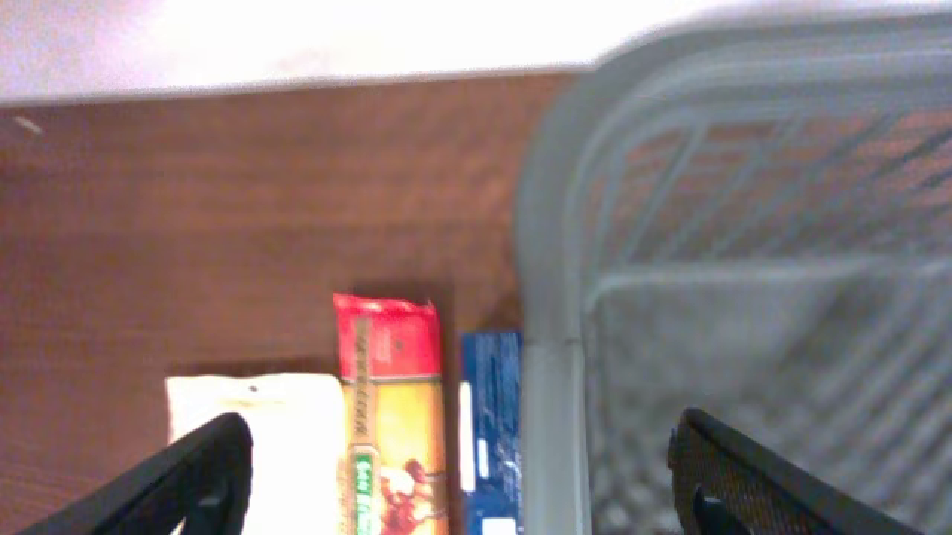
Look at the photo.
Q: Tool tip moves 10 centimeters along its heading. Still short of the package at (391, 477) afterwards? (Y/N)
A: Y.
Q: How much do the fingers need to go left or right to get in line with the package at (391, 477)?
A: Left by 6.7 centimeters.
